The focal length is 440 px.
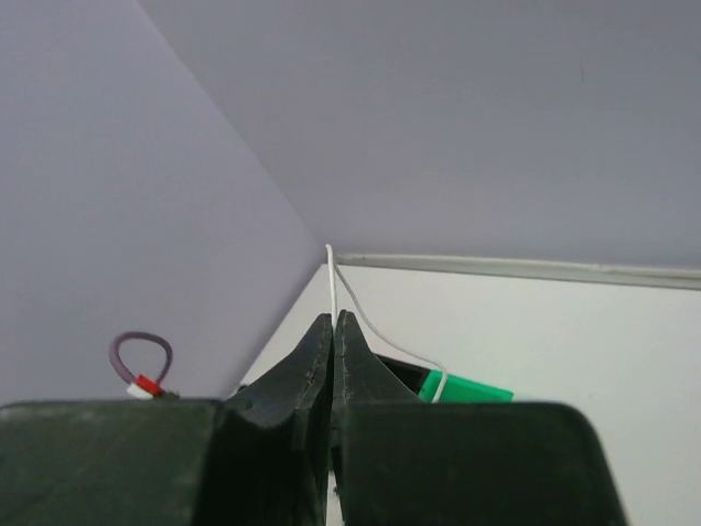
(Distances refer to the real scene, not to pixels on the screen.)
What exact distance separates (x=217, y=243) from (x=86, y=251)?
0.236 m

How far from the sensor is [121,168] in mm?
730

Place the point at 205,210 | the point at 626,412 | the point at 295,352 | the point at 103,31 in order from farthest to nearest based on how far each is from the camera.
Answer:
the point at 205,210 > the point at 103,31 > the point at 626,412 > the point at 295,352

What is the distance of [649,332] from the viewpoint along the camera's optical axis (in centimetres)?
58.4

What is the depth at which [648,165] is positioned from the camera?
0.540m

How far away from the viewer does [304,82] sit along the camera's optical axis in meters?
0.723

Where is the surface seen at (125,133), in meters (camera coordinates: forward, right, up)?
(0.728, -0.378, 0.216)

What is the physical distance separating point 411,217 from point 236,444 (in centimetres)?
82.8

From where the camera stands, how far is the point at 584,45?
0.475m

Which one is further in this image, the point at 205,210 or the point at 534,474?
the point at 205,210

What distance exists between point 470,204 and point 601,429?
0.390 metres

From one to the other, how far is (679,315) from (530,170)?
28.1 cm

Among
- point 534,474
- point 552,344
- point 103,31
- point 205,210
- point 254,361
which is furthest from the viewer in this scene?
point 254,361

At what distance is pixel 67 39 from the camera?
65.8 centimetres

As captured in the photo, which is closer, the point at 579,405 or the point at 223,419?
the point at 223,419

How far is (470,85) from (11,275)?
2.310ft

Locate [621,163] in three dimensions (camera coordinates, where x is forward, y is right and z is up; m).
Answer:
(0.555, 0.349, 0.128)

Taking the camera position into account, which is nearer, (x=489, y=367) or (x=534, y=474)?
(x=534, y=474)

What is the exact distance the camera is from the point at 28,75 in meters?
0.626

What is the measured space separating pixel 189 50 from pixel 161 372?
1.968ft

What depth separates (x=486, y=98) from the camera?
22.94 inches

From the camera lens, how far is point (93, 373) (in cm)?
72.2

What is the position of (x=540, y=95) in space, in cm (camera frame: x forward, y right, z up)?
(54.2, 23.8, 21.0)
